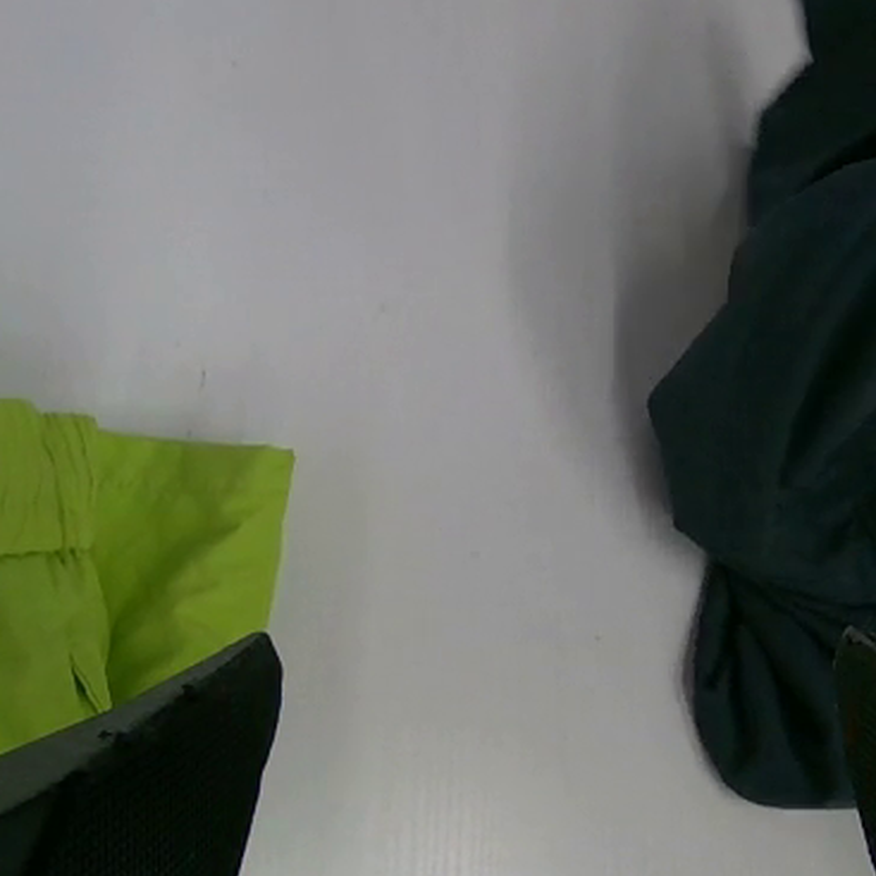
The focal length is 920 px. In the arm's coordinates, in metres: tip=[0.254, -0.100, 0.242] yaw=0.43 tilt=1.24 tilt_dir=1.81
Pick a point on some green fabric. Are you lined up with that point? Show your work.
Green fabric: pixel (13, 566)
Where the gripper would land, going straight down: (267, 756)
Error right in the picture ~ -0.088 m
Error up in the picture ~ 0.047 m
Picture right, in the arm's axes = (cos(yaw), sin(yaw)) = (cos(0.43), sin(0.43)) = (0.909, 0.417)
Picture up, in the arm's axes = (-sin(yaw), cos(yaw)) = (-0.417, 0.909)
Move = error right * picture right + error up * picture up = -0.088 * (0.909, 0.417) + 0.047 * (-0.417, 0.909) = (-0.100, 0.006) m
Goal = tip + move = (0.254, -0.100) + (-0.100, 0.006) = (0.154, -0.094) m
Length of the move = sqrt((-0.100)**2 + 0.006**2) = 0.100 m
Lined up (within 0.02 m)? 0.100 >= 0.02, so no
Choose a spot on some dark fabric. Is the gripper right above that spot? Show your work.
Dark fabric: pixel (791, 454)
Where the gripper would land, going straight down: (267, 756)
Error right in the picture ~ 0.184 m
Error up in the picture ~ 0.121 m
Picture right, in the arm's axes = (cos(yaw), sin(yaw)) = (cos(0.43), sin(0.43)) = (0.909, 0.417)
Picture up, in the arm's axes = (-sin(yaw), cos(yaw)) = (-0.417, 0.909)
Move = error right * picture right + error up * picture up = 0.184 * (0.909, 0.417) + 0.121 * (-0.417, 0.909) = (0.117, 0.187) m
Goal = tip + move = (0.254, -0.100) + (0.117, 0.187) = (0.371, 0.087) m
Length of the move = sqrt(0.117**2 + 0.187**2) = 0.221 m
Lined up (within 0.02 m)? 0.221 >= 0.02, so no
